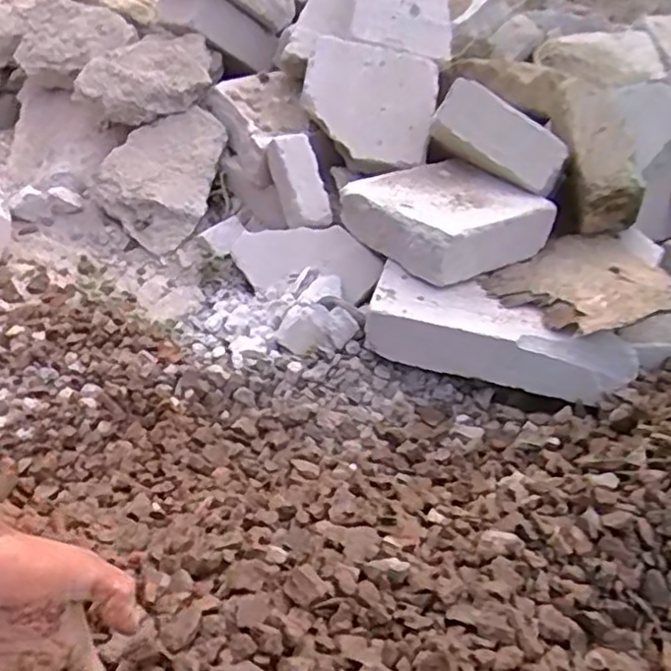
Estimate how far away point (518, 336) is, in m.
0.839
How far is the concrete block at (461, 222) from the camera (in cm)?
96.0
